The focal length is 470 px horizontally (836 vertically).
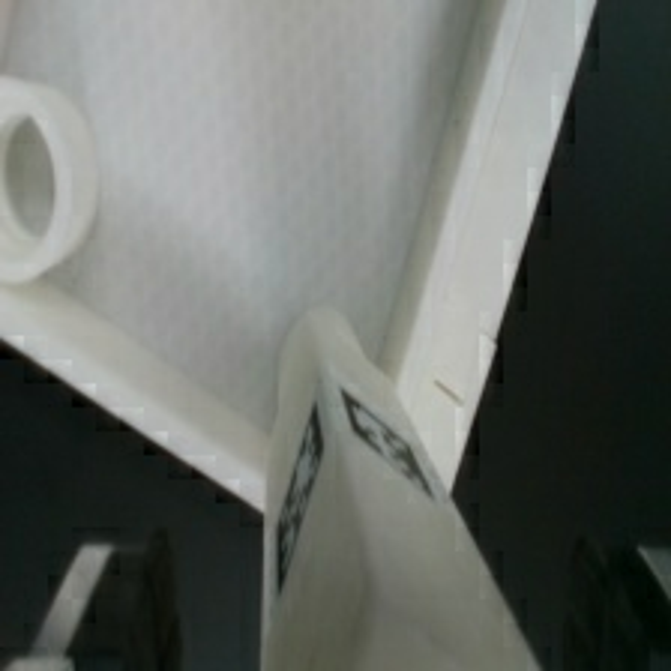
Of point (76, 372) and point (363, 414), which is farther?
point (76, 372)

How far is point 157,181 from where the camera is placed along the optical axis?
0.164m

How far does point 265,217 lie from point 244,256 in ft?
0.036

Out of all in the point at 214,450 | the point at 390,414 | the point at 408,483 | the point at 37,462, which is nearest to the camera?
the point at 408,483

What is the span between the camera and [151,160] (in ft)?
0.535

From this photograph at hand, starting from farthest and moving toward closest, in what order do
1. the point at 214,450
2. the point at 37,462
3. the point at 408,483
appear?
the point at 37,462 > the point at 214,450 > the point at 408,483

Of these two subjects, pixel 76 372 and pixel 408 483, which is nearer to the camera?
pixel 408 483

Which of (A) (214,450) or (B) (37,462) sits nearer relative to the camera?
(A) (214,450)

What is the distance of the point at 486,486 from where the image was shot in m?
0.199

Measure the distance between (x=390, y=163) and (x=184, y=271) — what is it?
3.07 inches

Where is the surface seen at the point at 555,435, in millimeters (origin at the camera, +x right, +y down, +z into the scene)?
(91, 25, 200)

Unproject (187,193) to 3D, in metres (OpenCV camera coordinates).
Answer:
(-0.054, -0.027, 0.166)

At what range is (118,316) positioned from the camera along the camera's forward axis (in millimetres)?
168

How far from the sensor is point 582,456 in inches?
8.01

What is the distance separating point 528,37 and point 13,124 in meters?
0.166

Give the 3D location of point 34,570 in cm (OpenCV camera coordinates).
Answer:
(-11.5, 5.1, 17.8)

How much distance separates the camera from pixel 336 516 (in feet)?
0.240

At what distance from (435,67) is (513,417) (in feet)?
0.284

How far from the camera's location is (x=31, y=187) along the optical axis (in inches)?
6.25

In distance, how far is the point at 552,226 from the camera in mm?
189

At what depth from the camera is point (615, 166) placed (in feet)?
0.621

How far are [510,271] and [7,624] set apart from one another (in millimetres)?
199

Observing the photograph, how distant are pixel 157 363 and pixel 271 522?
0.069 meters
